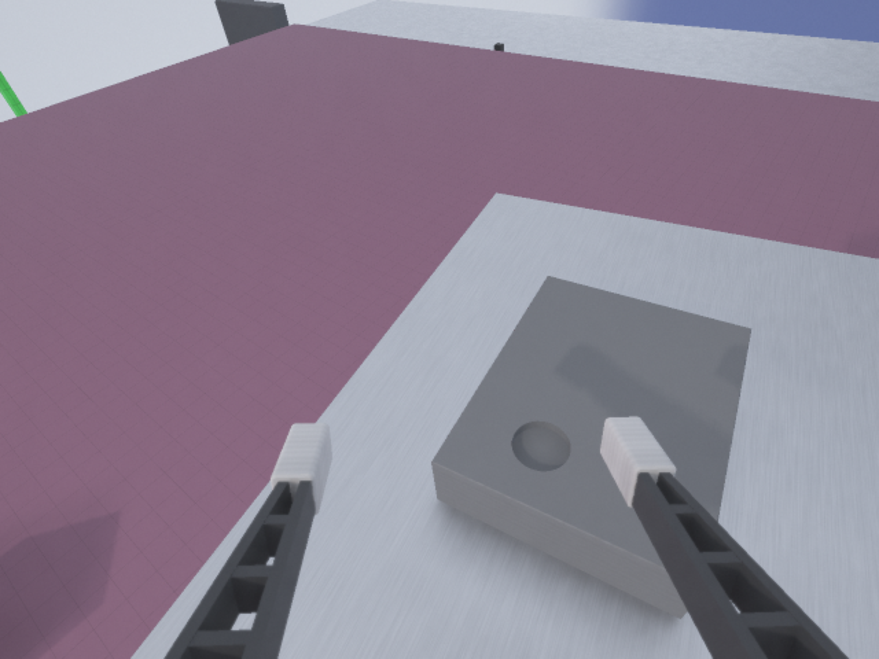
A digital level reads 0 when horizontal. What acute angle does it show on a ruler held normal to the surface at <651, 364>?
90°
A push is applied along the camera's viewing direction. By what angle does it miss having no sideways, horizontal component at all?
46°
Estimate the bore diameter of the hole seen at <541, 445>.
1.0 in
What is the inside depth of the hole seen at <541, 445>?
0.2 in
